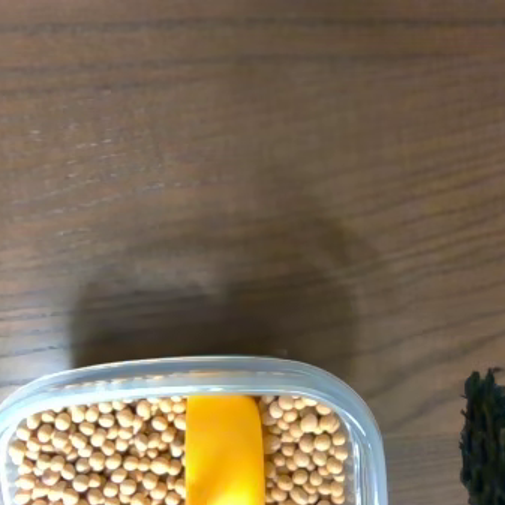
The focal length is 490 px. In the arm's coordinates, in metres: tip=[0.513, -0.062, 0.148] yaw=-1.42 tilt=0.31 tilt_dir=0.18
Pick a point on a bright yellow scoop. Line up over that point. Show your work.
Bright yellow scoop: pixel (225, 435)
Going straight down, the gripper lands at: (207, 300)
Error right in the picture ~ 0.008 m
Error up in the picture ~ -0.041 m
Picture right, in the arm's axes = (cos(yaw), sin(yaw)) = (cos(-1.42), sin(-1.42)) = (0.150, -0.989)
Picture up, in the arm's axes = (-sin(yaw), cos(yaw)) = (0.989, 0.150)
Move = error right * picture right + error up * picture up = 0.008 * (0.150, -0.989) + (-0.041) * (0.989, 0.150) = (-0.039, -0.014) m
Target = tip + move = (0.513, -0.062) + (-0.039, -0.014) = (0.474, -0.076) m
Length of the move = sqrt((-0.039)**2 + (-0.014)**2) = 0.041 m
Lined up before moving (within 0.02 m)? 0.041 >= 0.02, so no
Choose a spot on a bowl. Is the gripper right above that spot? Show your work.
Bowl: pixel (245, 375)
Going straight down, the gripper lands at: (207, 300)
Error right in the picture ~ 0.015 m
Error up in the picture ~ -0.015 m
Picture right, in the arm's axes = (cos(yaw), sin(yaw)) = (cos(-1.42), sin(-1.42)) = (0.150, -0.989)
Picture up, in the arm's axes = (-sin(yaw), cos(yaw)) = (0.989, 0.150)
Move = error right * picture right + error up * picture up = 0.015 * (0.150, -0.989) + (-0.015) * (0.989, 0.150) = (-0.013, -0.017) m
Target = tip + move = (0.513, -0.062) + (-0.013, -0.017) = (0.500, -0.079) m
Length of the move = sqrt((-0.013)**2 + (-0.017)**2) = 0.021 m
Lined up (within 0.02 m)? 0.021 >= 0.02, so no
